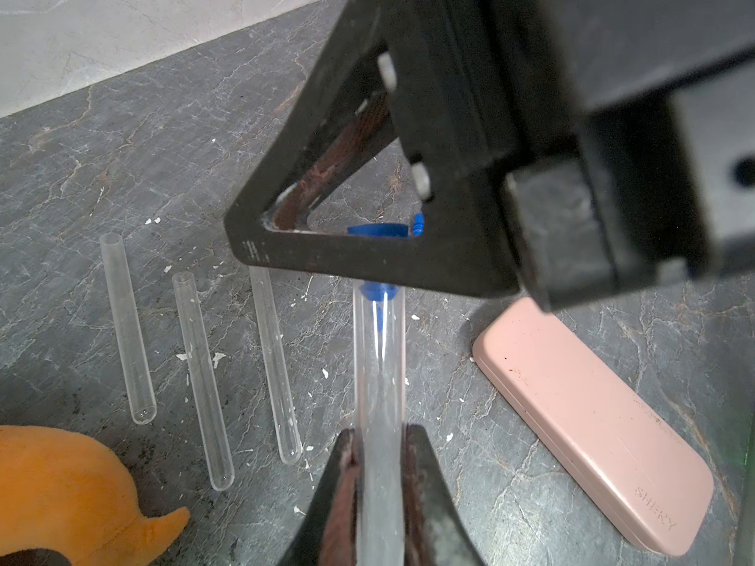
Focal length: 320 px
Planning a pinch grasp: is the pink case narrower than the 10 cm finger gap?
Yep
How far is the test tube at pixel column 217, row 453 from the pink case at pixel column 639, row 470?
Approx. 27.4 cm
